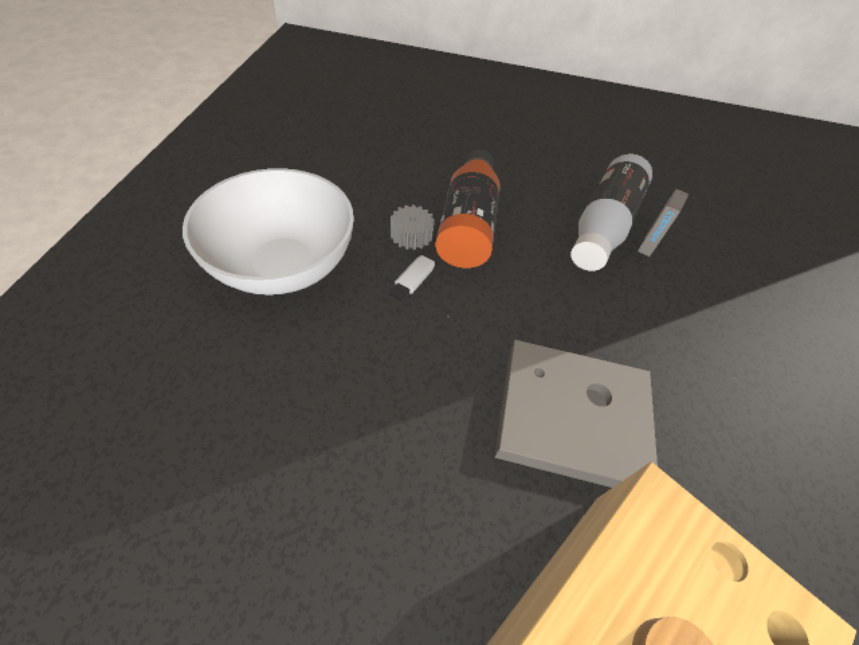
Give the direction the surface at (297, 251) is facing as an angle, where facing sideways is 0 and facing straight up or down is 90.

about 90°

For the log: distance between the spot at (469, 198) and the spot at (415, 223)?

about 0.052 m

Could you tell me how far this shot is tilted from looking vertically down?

about 36°

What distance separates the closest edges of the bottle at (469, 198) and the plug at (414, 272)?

about 0.007 m

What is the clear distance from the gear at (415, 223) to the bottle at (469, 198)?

about 0.006 m

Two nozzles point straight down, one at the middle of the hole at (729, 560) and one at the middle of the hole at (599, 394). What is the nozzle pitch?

about 0.109 m

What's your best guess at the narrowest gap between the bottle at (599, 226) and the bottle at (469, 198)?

about 0.068 m

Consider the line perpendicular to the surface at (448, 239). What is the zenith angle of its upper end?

about 90°

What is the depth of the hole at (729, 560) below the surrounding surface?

about 0.004 m

